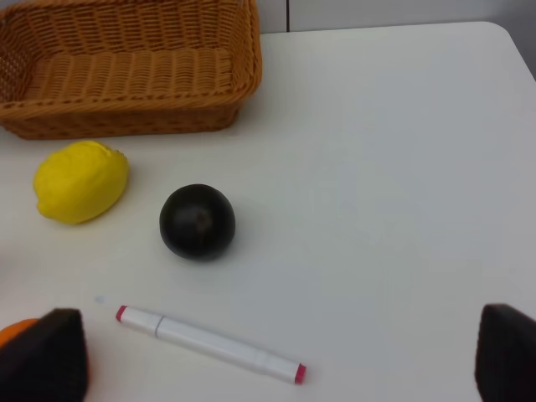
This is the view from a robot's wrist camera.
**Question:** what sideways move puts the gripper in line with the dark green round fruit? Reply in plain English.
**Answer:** Measured sideways from the fingers, the position of the dark green round fruit is 6.1 centimetres left.

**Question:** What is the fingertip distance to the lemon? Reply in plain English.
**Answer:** Right now, the lemon is 36.2 centimetres from the gripper tips.

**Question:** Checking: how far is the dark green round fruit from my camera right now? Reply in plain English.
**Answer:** Along the camera's viewing axis, the dark green round fruit is 40.3 centimetres out.

